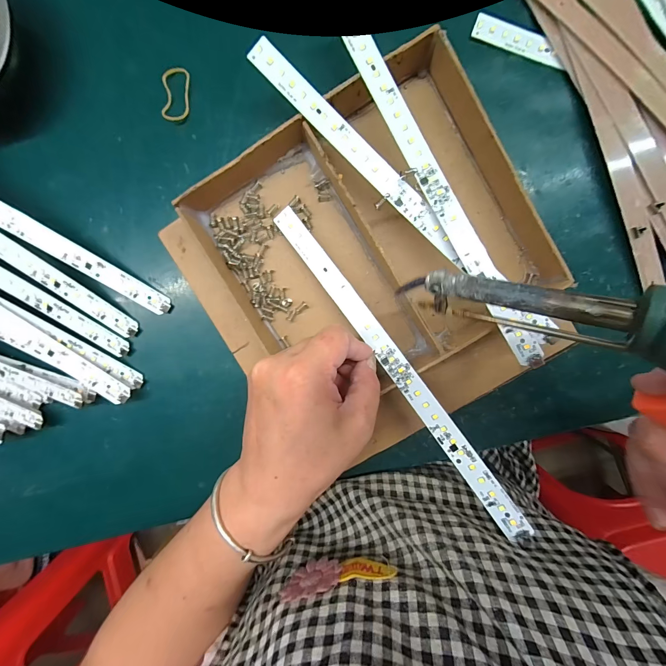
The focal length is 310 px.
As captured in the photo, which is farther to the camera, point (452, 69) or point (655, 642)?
point (452, 69)

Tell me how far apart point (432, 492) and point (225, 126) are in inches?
13.24

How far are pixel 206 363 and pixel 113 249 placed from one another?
126 mm

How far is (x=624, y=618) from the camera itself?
0.153 m

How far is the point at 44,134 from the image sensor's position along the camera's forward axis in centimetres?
26.4

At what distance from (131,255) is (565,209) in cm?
35.9

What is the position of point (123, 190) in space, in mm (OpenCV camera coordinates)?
(-177, -120, 260)

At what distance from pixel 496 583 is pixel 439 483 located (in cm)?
7.9

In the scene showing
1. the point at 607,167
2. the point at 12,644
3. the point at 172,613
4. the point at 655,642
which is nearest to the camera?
the point at 655,642

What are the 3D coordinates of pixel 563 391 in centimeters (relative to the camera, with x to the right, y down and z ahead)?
(19.4, 4.9, 25.9)

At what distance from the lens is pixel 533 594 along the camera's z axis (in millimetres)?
162

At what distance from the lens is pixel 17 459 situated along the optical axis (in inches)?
11.07

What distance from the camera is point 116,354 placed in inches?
10.56

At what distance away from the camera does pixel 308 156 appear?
24.5 cm

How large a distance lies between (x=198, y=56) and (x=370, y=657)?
403 mm

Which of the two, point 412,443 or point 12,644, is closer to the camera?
point 412,443

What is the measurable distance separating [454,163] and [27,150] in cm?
35.8

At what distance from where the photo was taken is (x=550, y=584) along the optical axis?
0.547ft

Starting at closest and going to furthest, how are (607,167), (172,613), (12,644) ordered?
(172,613), (607,167), (12,644)

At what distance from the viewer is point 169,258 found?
26.2 centimetres

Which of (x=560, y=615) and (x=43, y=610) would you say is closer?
(x=560, y=615)

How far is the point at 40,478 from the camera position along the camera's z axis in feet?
0.935

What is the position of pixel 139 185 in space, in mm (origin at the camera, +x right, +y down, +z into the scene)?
(-163, -125, 259)
